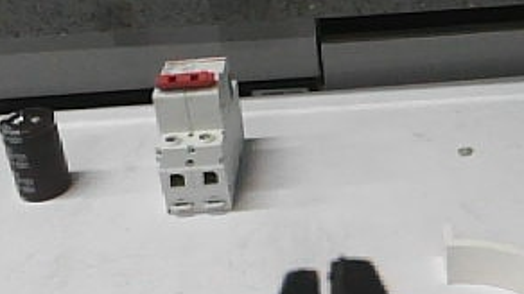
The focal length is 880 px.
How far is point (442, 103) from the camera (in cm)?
56.3
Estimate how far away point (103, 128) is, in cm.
57.4
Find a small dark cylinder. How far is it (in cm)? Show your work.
Pixel: (33, 155)
Edge pixels: (22, 110), (49, 199)
Span in pixels = √((49 - 22)² + (199 - 110)²) = 93 px
Actual span ≈ 5.3 cm
Depth = focal length · actual span / span in pixels = 880 · 5.3 / 93 = 50.2 cm
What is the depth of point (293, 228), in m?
0.455
